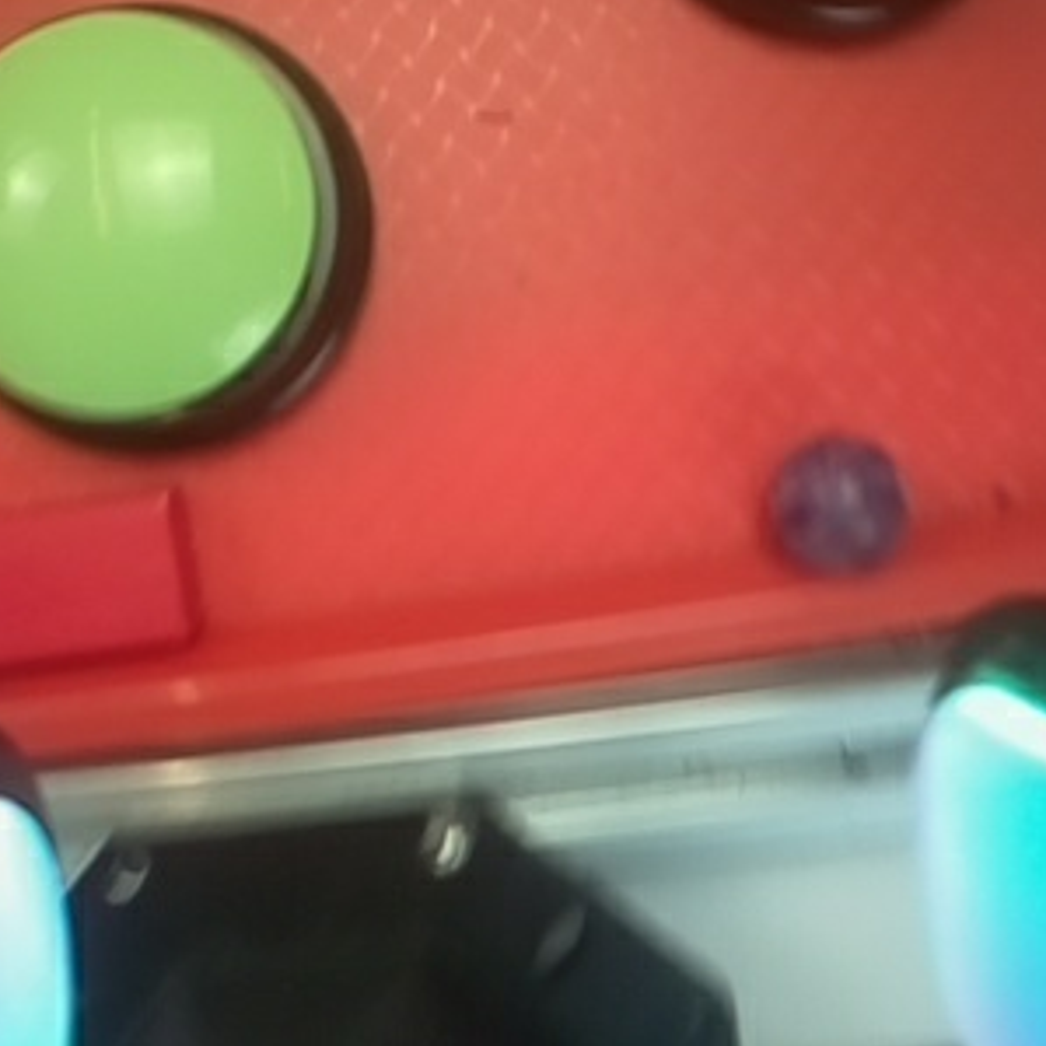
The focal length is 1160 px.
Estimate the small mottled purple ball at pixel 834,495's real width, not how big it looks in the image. Roughly 2.6 centimeters.
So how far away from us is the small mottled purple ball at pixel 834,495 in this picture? The camera is 22.0 centimeters from the small mottled purple ball at pixel 834,495.
